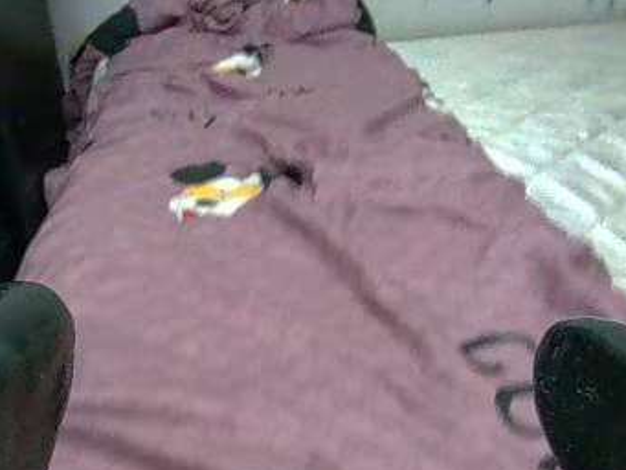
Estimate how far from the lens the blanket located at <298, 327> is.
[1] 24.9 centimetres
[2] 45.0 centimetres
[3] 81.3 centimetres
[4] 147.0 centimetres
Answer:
2
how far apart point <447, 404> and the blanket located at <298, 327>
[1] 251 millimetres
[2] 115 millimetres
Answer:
2
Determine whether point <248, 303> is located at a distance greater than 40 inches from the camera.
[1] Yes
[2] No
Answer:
2
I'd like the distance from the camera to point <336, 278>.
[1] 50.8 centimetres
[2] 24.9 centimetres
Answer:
1
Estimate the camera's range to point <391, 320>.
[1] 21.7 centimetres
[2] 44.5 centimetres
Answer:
2
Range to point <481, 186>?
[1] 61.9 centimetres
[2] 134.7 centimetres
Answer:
1
